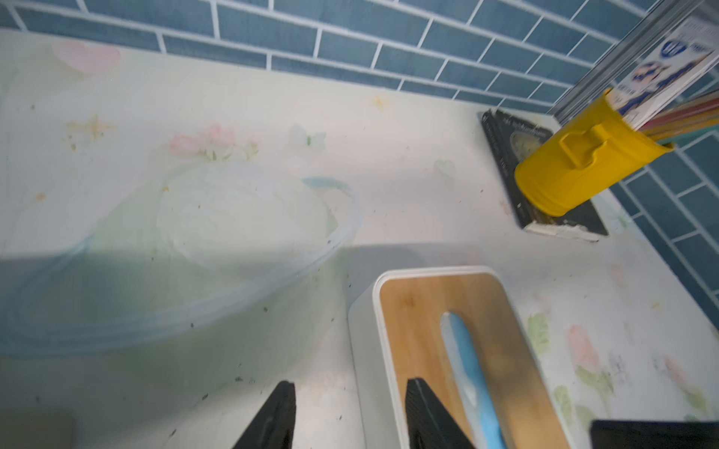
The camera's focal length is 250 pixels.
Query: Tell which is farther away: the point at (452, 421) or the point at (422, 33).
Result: point at (422, 33)
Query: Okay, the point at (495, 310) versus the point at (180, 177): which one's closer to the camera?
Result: point at (495, 310)
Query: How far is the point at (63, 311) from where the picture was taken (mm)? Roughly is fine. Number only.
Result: 161
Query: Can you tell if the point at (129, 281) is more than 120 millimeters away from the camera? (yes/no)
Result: yes
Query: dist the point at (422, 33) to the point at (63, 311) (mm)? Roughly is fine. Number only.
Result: 480
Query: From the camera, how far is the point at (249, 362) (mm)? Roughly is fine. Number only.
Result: 180
